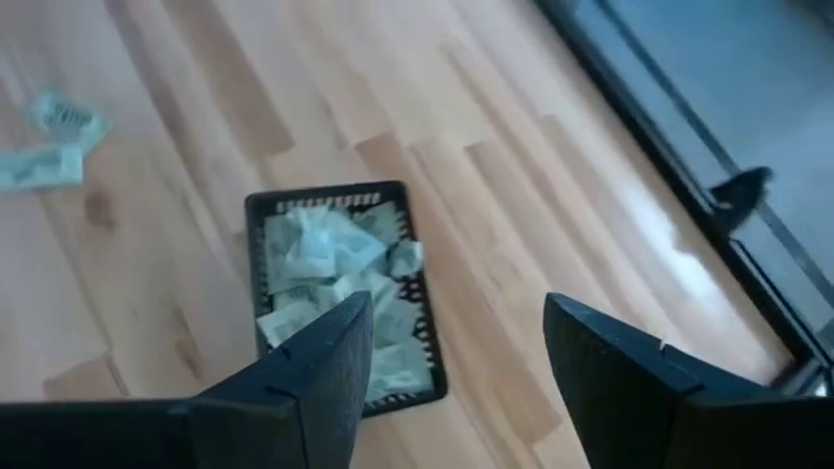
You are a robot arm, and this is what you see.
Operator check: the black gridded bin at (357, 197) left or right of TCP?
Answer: Left
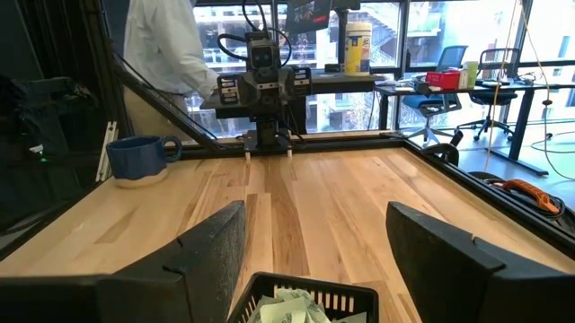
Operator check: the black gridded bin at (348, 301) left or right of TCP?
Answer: Right
